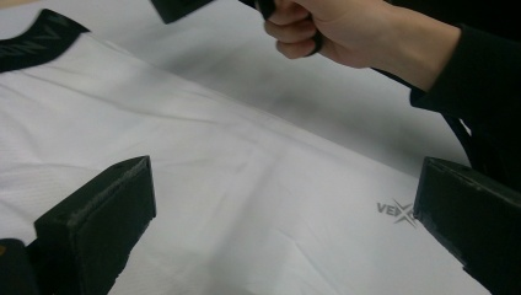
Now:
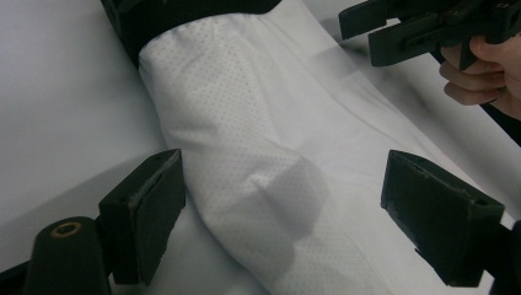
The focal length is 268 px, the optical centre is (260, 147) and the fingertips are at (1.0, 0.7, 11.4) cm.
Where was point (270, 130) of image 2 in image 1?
[27, 156]
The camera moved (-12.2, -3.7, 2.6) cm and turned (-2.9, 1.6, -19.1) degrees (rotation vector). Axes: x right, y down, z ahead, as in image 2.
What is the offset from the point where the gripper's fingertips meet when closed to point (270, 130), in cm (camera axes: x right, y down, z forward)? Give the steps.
In image 1: (27, 156)
Lens distortion: small
With the camera's turn undone = (27, 156) rotated by (2.9, -1.6, 19.1) degrees = (25, 62)
Shift in x = 25 - 270 = -245 px
Pixels from centre = 25 - 260 = -235 px
Depth = (focal length * move right - pixels from centre * move ahead) / shift = (268 * (-12.2) - (-235) * 2.6) / (-245) = (-3269.6 - (-611)) / (-245) = -2658.6 / (-245) = 10.9 cm
Right of the camera = (x - centre x) * depth / focal length = (270 - 260) * 10.9 / 268 = 0.4 cm
Down from the camera = (y - centre y) * depth / focal length = (130 - 147) * 10.9 / 268 = -0.7 cm
From the fingertips = (right, down, depth) - fingertips = (0.4, -0.7, 10.9) - (1.0, 0.7, 11.4) = (-0.6, -1.4, -0.5) cm
Between the fingers? maybe
